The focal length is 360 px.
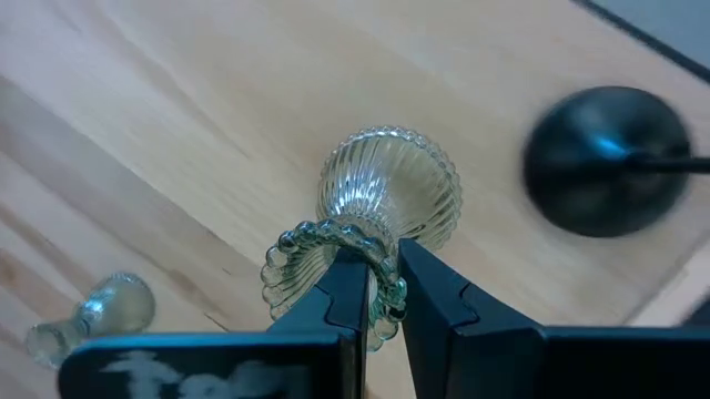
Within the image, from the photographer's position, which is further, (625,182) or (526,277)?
(526,277)

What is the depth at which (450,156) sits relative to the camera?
176 mm

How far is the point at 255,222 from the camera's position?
19.8cm

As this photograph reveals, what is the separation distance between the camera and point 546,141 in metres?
0.159

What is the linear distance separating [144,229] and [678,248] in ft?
1.404

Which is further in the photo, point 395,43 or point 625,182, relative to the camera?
point 395,43

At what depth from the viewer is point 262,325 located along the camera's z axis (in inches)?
14.52

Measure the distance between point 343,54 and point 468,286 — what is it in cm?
14.0

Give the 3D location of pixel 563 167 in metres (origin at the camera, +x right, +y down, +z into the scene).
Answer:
(0.091, -0.013, 0.156)

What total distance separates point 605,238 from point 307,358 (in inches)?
7.05

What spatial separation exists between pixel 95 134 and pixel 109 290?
9.31 inches

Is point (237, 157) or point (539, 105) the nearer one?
point (539, 105)

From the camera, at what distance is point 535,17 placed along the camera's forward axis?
0.531 feet

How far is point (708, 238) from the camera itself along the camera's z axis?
16.0cm

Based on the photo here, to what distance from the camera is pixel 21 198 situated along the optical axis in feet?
1.316

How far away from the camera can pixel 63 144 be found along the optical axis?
385mm

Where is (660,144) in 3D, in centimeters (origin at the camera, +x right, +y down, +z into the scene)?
(12.4, -2.2, 14.4)

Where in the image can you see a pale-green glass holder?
(387, 194)

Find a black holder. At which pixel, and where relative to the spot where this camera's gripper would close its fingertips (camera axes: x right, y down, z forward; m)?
(605, 161), offset (0.093, -0.034, 0.037)
